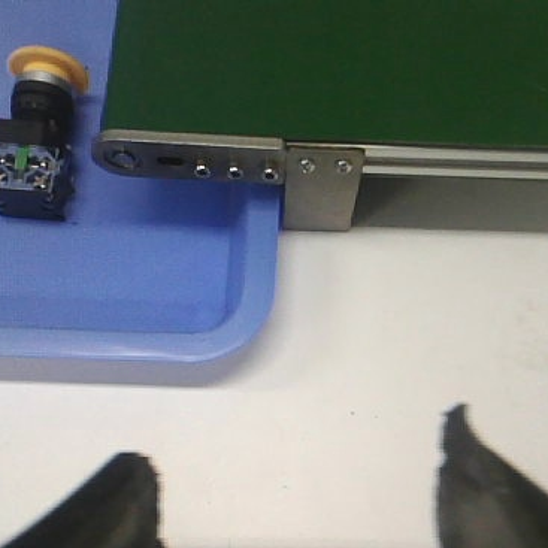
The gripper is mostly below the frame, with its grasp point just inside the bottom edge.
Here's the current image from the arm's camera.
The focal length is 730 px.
How far must the arm move sideways so the gripper is aligned with the blue tray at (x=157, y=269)?
=> 6.4 cm to the left.
Given the gripper's current pointing direction, how far ahead of the fingertips is the blue tray?
=> Around 24.2 cm.
